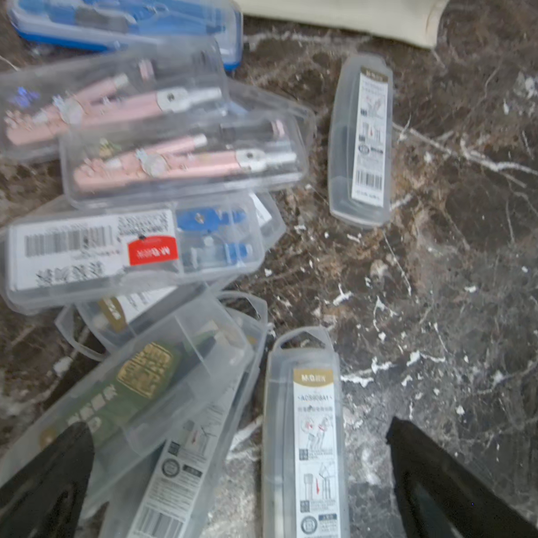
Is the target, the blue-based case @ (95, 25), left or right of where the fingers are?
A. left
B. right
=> A.
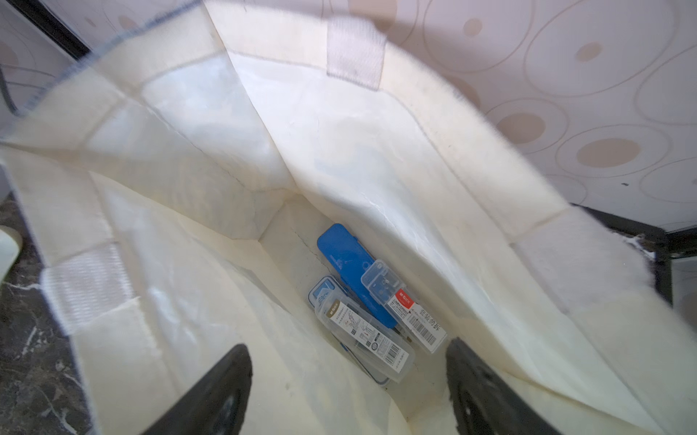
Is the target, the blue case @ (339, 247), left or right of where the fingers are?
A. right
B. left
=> B.
